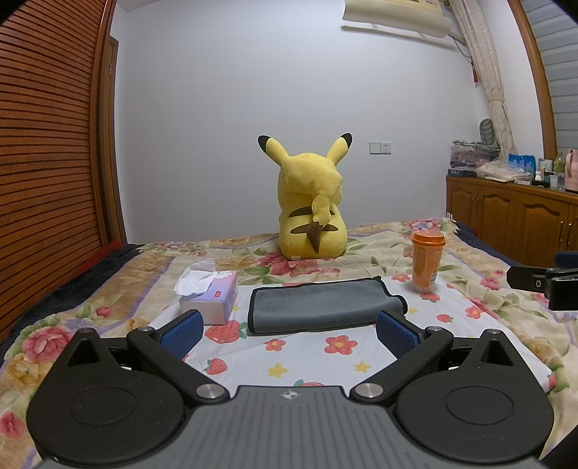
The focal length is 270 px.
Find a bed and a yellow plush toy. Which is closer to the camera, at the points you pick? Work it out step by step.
Bed: at (470, 325), depth ≈ 41.8 cm
Yellow plush toy: at (311, 202), depth ≈ 85.6 cm
Comparison: 41.8 < 85.6
Closer: bed
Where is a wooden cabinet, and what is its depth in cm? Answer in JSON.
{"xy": [506, 217], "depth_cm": 123.5}
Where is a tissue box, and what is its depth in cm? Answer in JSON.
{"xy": [213, 296], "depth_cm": 48.9}
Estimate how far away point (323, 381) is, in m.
0.34
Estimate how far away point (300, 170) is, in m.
0.81
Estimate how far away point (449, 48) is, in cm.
150.8
